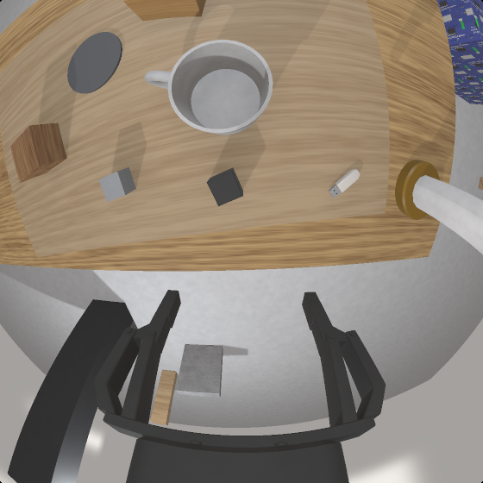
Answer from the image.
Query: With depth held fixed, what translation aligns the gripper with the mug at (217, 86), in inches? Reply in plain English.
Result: 1.1 inches to the left and 7.1 inches up to line up with the mug at (217, 86).
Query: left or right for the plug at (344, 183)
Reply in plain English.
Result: Looks like right.
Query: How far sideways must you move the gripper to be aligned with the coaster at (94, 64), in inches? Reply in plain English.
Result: Best guess: 7.4 inches to the left.
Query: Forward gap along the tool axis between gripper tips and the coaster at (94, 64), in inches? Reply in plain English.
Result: 4.2 inches along the approach axis.
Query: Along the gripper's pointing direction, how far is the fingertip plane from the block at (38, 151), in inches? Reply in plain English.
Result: That'd be 2.4 inches.
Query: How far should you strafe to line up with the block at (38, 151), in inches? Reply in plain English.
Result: It's 9.9 inches to the left.
